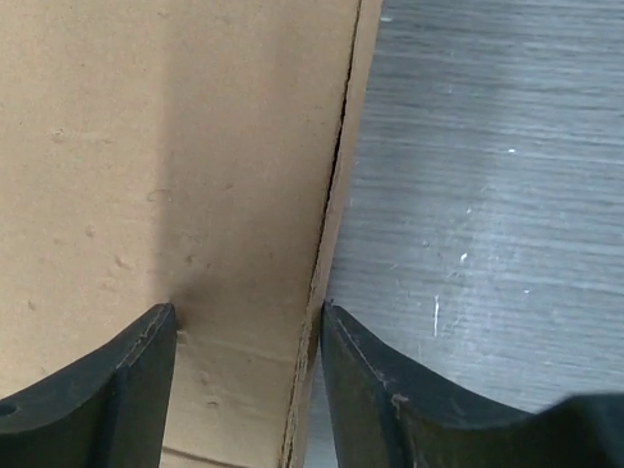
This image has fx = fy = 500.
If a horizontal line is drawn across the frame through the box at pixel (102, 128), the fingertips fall below it.
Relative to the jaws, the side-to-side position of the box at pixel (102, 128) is 4.2 cm left.
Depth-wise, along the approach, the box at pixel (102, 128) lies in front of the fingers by 4.3 cm.
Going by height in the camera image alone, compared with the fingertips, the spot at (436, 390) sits lower.
